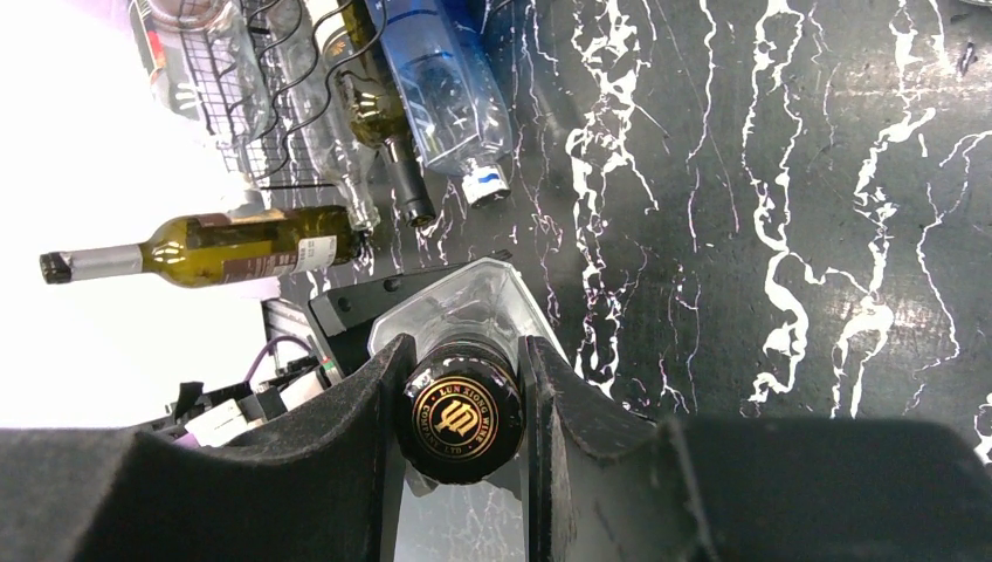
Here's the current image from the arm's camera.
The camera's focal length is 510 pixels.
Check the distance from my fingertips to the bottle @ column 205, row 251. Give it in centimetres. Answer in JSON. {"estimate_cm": 44.3}
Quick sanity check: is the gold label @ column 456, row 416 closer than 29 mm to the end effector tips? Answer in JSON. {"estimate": false}
